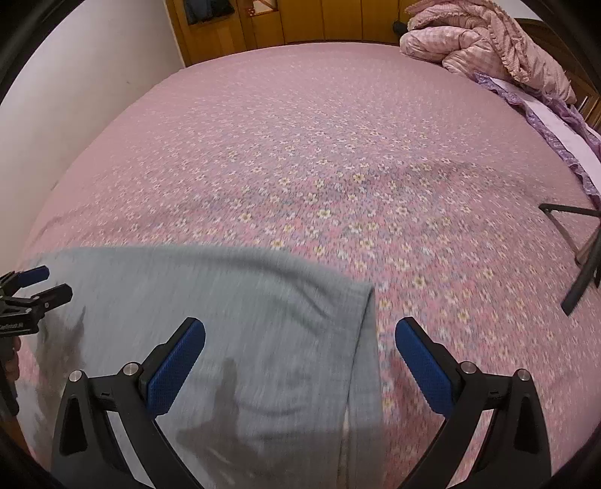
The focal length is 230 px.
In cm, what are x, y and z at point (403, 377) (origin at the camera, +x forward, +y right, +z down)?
(11.7, 6.4, 7.7)

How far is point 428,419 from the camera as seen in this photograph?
98mm

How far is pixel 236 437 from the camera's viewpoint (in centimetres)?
10.7

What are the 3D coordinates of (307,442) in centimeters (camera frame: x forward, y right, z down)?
(10.2, 0.5, 11.2)

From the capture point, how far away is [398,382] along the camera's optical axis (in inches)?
4.53

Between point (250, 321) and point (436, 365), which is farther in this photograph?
point (250, 321)

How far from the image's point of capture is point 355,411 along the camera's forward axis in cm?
10.9

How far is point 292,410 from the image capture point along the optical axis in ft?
0.374

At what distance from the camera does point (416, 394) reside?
110 mm

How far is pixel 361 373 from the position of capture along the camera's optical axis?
0.392ft

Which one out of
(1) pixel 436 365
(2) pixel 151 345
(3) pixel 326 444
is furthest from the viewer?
(2) pixel 151 345

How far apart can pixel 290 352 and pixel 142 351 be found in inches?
4.65

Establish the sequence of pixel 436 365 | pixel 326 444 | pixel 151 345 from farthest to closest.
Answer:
pixel 151 345 → pixel 326 444 → pixel 436 365

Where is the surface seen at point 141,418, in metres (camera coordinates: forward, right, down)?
(0.040, -0.044, 0.046)

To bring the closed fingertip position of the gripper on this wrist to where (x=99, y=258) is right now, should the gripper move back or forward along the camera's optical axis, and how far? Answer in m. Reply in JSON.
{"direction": "forward", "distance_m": 0.059}

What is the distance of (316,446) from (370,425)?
0.112 feet

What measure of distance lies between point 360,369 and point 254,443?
8.1 cm

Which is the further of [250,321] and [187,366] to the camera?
[250,321]

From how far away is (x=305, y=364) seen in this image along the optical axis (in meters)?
0.129

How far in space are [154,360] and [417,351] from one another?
0.347 ft

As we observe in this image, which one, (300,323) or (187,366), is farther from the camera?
(300,323)

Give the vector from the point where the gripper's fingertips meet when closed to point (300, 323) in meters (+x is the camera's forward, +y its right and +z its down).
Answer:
(0.012, 0.000, 0.008)

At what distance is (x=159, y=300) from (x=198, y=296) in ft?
0.124

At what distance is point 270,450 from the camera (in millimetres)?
101

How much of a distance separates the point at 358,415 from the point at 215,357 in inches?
3.84

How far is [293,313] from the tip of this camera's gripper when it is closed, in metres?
0.016

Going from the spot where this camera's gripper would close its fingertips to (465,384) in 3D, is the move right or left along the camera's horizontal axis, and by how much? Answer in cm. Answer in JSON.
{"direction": "right", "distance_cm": 5.5}
